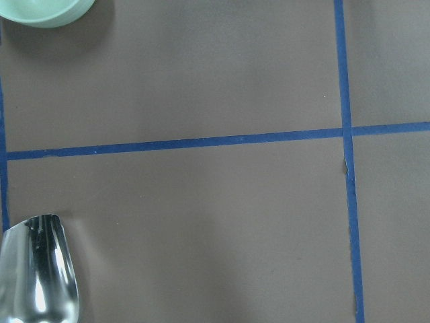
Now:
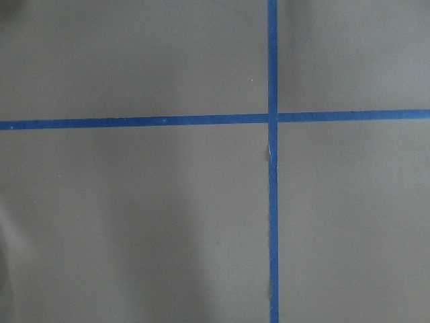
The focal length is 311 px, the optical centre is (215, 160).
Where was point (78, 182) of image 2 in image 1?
[159, 201]
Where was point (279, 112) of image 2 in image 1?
[353, 125]
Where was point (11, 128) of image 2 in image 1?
[95, 152]
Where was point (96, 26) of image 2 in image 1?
[175, 55]
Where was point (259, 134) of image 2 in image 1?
[334, 148]
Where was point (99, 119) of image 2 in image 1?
[179, 140]
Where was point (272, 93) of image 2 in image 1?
[345, 108]
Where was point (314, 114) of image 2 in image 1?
[387, 126]
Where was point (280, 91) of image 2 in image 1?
[353, 105]
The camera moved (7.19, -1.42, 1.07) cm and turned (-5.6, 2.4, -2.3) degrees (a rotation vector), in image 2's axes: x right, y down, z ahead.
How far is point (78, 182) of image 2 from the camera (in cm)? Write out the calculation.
Match in image 1: (159, 201)
Lens distortion: small
With the camera's turn undone = (159, 201) rotated by (5.6, -2.4, 2.3) degrees = (145, 168)
Shift in x = 145 − 78 = 67 px
Pixels from centre = 145 − 215 = -70 px
Depth = (focal length × move right − pixels from centre × move ahead) / shift = (311 × 7.19 − (-70) × 1.07) / 67 = (2236.09 − (-74.9)) / 67 = 2310.99 / 67 = 34.5 cm
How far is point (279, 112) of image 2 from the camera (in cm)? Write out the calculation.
Match in image 1: (353, 125)
Lens distortion: small
With the camera's turn undone = (353, 125) rotated by (5.6, -2.4, 2.3) degrees = (341, 100)
Shift in x = 341 − 279 = 62 px
Pixels from centre = 341 − 215 = 126 px
Depth = (focal length × move right − pixels from centre × move ahead) / shift = (311 × 7.19 − 126 × 1.07) / 62 = (2236.09 − 134.82) / 62 = 2101.27 / 62 = 33.9 cm
